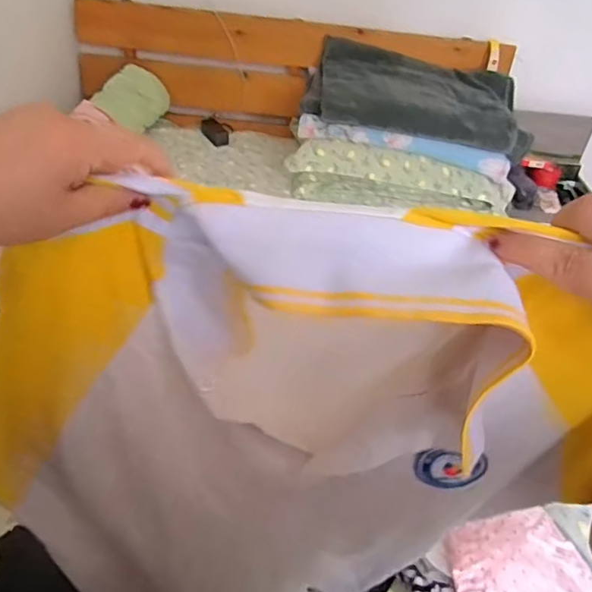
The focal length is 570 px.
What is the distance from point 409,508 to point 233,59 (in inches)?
71.58

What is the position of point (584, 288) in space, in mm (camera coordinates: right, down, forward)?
(133, -3, 261)

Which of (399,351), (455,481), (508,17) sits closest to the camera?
(399,351)

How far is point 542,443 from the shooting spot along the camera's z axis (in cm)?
37.2

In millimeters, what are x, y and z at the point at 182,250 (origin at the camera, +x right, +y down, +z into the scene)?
(-70, -28, 354)

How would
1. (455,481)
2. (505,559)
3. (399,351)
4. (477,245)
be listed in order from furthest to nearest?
(505,559), (455,481), (399,351), (477,245)

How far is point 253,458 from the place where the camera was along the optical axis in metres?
0.393

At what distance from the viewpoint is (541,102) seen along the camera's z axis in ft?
6.616

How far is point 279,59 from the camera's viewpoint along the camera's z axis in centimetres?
192.9

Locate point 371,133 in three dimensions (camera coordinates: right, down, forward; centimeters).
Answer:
(22.9, -49.4, 171.1)

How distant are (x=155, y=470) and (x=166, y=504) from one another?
1.29 inches

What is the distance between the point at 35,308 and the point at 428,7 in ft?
6.362

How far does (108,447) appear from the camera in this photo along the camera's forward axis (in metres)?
0.396

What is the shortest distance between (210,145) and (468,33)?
0.970 metres

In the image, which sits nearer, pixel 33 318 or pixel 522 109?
pixel 33 318

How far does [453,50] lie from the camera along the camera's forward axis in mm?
1874

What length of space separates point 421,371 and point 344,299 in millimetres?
89

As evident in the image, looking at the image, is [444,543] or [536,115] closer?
[444,543]

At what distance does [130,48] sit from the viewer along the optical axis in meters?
1.951

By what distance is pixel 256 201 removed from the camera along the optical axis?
0.321 meters

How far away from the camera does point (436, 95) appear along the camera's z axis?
5.742ft

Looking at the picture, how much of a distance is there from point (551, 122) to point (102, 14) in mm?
1603

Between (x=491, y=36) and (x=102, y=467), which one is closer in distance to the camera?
(x=102, y=467)
